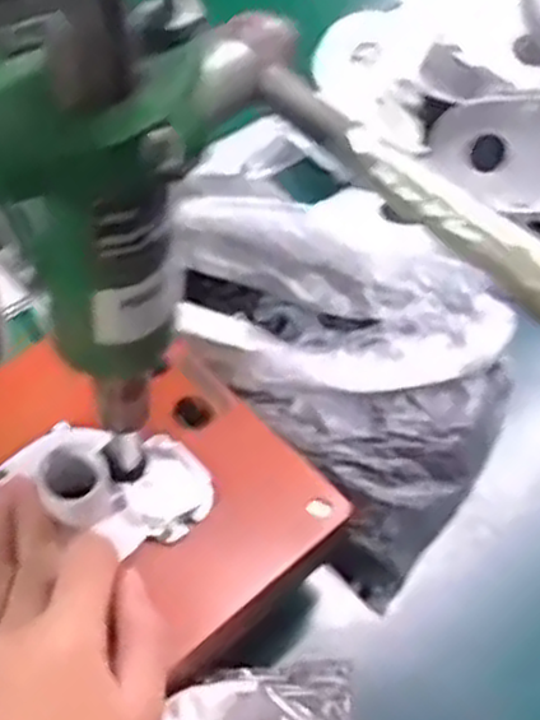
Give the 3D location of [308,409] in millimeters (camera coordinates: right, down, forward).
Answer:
(17, 23, 439)

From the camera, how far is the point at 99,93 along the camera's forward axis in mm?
219

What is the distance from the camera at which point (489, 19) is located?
57.0 centimetres

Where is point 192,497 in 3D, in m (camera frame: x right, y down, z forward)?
(-0.032, 0.055, 0.373)

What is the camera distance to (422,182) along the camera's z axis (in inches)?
11.21

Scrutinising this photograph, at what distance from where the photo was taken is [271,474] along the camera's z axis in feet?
1.276

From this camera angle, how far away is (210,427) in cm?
39.9

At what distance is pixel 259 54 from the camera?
296mm

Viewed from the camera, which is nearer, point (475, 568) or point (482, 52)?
point (475, 568)

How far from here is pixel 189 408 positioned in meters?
0.404

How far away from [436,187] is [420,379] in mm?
195

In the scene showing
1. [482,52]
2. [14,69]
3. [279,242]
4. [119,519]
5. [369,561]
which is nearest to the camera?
[14,69]

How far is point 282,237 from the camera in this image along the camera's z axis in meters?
0.505

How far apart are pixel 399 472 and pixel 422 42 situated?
29.5cm

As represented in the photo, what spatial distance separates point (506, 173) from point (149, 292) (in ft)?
1.163

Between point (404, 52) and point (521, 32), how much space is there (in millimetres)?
73

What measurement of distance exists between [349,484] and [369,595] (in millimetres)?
51

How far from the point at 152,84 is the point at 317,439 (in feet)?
0.781

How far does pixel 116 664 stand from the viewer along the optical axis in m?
0.319

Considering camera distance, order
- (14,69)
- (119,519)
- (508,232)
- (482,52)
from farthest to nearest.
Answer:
(482,52) → (119,519) → (508,232) → (14,69)

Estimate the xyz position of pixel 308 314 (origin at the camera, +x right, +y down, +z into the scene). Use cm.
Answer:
(2.0, -2.5, 51.4)

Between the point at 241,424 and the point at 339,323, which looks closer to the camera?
the point at 241,424
